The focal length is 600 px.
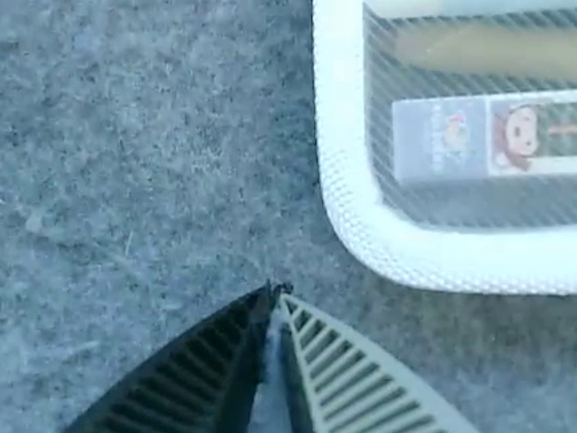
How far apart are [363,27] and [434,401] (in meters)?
0.089

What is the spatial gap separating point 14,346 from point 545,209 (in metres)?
0.135

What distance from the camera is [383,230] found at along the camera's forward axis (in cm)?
13.8

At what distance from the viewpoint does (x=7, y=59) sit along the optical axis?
16.5 centimetres

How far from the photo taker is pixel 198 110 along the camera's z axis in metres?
0.154

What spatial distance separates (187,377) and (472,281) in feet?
0.214

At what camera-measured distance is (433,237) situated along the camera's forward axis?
13.6 cm

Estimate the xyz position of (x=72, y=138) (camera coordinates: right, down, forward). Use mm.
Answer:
(-57, -21, 159)

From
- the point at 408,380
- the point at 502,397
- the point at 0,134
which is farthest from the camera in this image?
the point at 0,134

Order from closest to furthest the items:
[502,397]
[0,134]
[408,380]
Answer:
[408,380], [502,397], [0,134]

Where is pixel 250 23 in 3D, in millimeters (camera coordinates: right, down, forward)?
(-10, -49, 154)

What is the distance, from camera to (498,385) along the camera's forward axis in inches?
5.27

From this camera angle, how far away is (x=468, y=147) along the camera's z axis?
13.8 cm

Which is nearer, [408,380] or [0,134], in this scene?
[408,380]

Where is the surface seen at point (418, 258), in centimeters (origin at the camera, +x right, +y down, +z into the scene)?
(2.9, 0.9, 13.6)

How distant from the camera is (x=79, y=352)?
15.4cm

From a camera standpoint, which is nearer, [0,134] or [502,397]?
[502,397]

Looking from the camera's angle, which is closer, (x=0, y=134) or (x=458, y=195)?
(x=458, y=195)

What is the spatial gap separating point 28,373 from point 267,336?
0.070 m

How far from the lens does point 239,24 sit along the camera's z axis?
154 mm

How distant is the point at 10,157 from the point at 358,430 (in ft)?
0.397

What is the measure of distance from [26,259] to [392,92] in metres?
0.103

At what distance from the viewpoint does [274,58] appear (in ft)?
0.497
